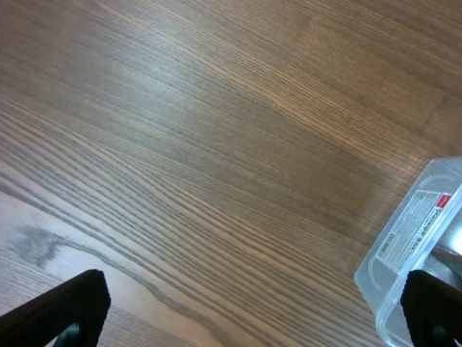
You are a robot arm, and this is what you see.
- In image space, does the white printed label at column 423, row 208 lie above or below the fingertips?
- above
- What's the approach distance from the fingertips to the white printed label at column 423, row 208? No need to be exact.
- around 17 cm
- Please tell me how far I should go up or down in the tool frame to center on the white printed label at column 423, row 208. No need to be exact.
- down: 8 cm
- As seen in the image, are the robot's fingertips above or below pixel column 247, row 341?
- above
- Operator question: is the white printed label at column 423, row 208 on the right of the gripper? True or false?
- true
